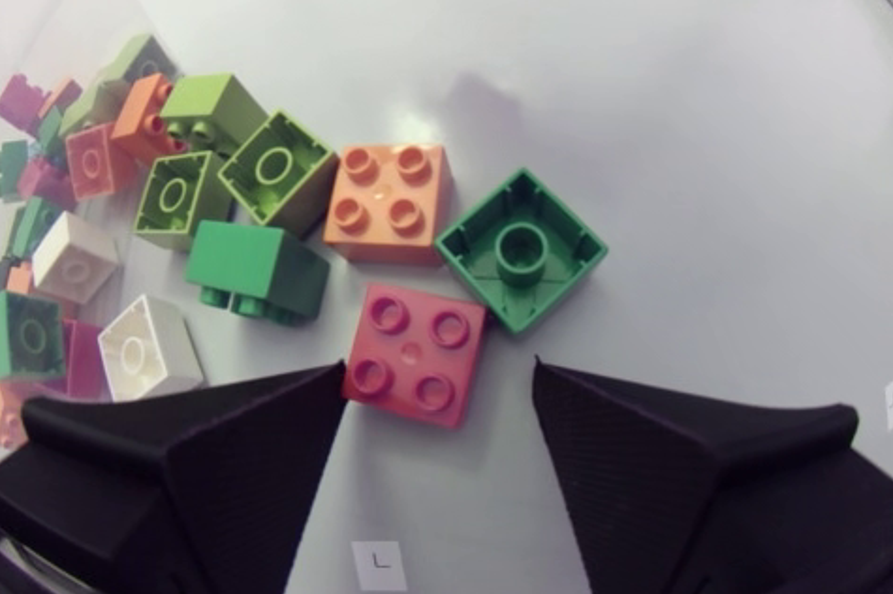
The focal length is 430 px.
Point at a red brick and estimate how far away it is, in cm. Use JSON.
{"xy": [416, 354], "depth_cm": 10.4}
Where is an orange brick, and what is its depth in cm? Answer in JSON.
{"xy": [388, 200], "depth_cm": 11.8}
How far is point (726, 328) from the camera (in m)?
0.11
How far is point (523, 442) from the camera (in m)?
0.11
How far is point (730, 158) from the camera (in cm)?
12.3
